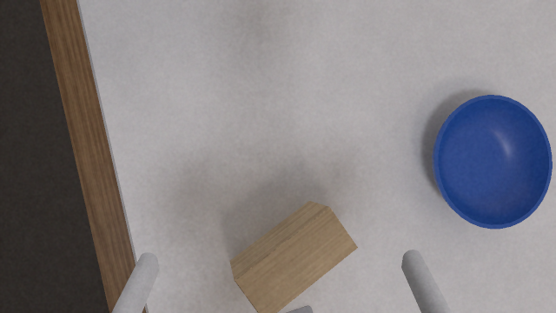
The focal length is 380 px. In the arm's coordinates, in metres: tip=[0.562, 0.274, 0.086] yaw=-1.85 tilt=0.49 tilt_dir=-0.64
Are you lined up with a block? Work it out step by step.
Block: pixel (291, 257)
Spot straight below the gripper: (245, 216)
Error right in the picture ≈ 0.023 m
Error up in the picture ≈ -0.019 m
Picture right, in the arm's axes = (cos(yaw), sin(yaw)) = (cos(-1.85), sin(-1.85)) = (-0.276, -0.961)
Picture up, in the arm's axes = (-sin(yaw), cos(yaw)) = (0.961, -0.276)
Move = error right × picture right + error up × picture up = 0.023 × (-0.276, -0.961) + (-0.019) × (0.961, -0.276) = (-0.025, -0.017) m
New position = tip + move = (0.562, 0.274) + (-0.025, -0.017) = (0.537, 0.257) m
Length of the move = √((-0.025)² + (-0.017)²) = 0.030 m
Lined up (within 0.02 m)? 0.030 ≥ 0.02, so no
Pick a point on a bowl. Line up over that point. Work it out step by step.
Bowl: pixel (493, 162)
Spot straight below the gripper: (245, 216)
Error right in the picture ≈ 0.202 m
Error up in the picture ≈ 0.038 m
Picture right, in the arm's axes = (cos(yaw), sin(yaw)) = (cos(-1.85), sin(-1.85)) = (-0.276, -0.961)
Picture up, in the arm's axes = (-sin(yaw), cos(yaw)) = (0.961, -0.276)
Move = error right × picture right + error up × picture up = 0.202 × (-0.276, -0.961) + 0.038 × (0.961, -0.276) = (-0.019, -0.205) m
New position = tip + move = (0.562, 0.274) + (-0.019, -0.205) = (0.543, 0.069) m
Length of the move = √((-0.019)² + (-0.205)²) = 0.206 m
Lined up to begin with (within 0.02 m)? 0.206 ≥ 0.02, so no
